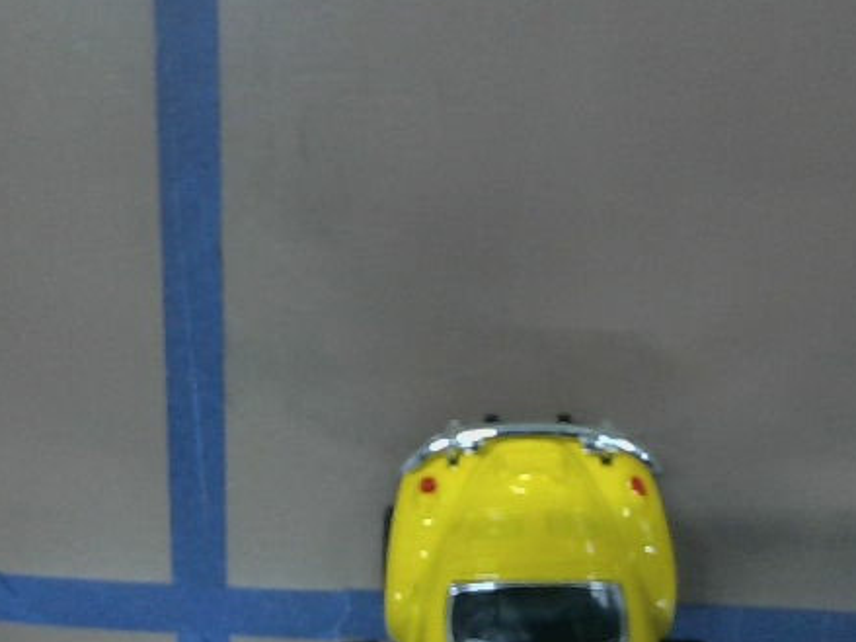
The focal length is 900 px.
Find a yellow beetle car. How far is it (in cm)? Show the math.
Position in the image: (531, 568)
Endpoints: (389, 628), (669, 628)
Apparent size = 669 - 389 = 280 px
Actual size ~ 4.3 cm
Depth = focal length * actual size / apparent size = 900 * 4.3 / 280 = 13.8 cm
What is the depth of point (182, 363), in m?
0.16
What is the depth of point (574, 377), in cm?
15.6
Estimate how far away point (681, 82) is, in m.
0.14
